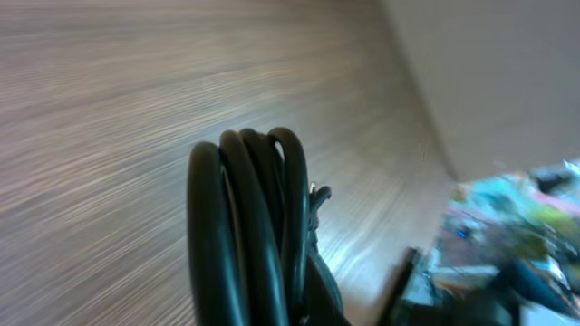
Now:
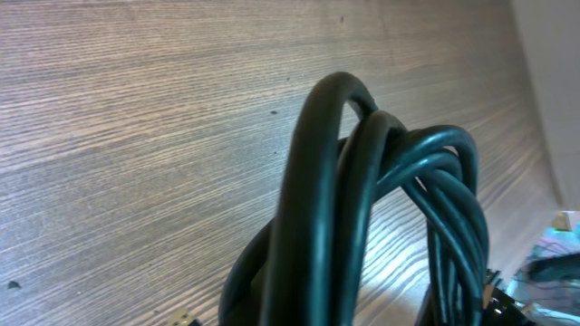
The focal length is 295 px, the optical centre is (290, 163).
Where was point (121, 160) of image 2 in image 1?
[29, 224]
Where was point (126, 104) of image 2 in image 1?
[26, 161]
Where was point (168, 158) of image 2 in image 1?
[84, 212]
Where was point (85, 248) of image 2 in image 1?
out of view
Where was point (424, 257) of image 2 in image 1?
[360, 250]
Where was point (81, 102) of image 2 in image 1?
out of view
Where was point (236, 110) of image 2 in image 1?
[156, 147]
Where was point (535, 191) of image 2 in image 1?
[433, 173]
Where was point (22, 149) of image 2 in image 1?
out of view
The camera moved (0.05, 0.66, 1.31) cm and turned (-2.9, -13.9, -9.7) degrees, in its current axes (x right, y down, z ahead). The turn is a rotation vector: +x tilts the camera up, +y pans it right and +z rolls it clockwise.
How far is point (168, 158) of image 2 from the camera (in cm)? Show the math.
Match in image 1: (84, 212)
Lens distortion: small
Without the rotation = (84, 212) rotated by (2.9, 13.9, 9.7) degrees = (174, 166)
Shift in y = 166 - 158 = 8 px, too small to triangulate
Estimated depth ~ 23.2 cm
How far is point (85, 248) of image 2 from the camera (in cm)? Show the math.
Match in image 1: out of view, so can't triangulate
Estimated depth ~ 19.8 cm
